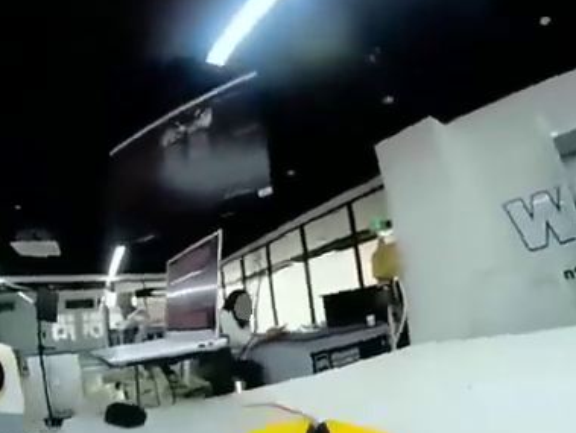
Guess how far the point at [535, 417] is from the lens. Spell it out.
Twenty-three centimetres.

Guess how far the point at [449, 283] is from the lens. Spell it out.
Two hundred forty-three centimetres.

Guess how far the point at [408, 274] is from the lens. Spell it out.
Two hundred seventy-five centimetres.

Guess how far the point at [453, 187] is from the lens. Spell it out.
Two hundred fifty-four centimetres.

Guess how far the point at [356, 46] is from the lens. Spell it out.
Two hundred twenty-five centimetres.

Guess how far the point at [236, 379] is from the lens. Spell it out.
Two hundred forty-eight centimetres.

Report the depth value at the point at [522, 224]. Spell it out.
Two hundred thirteen centimetres.

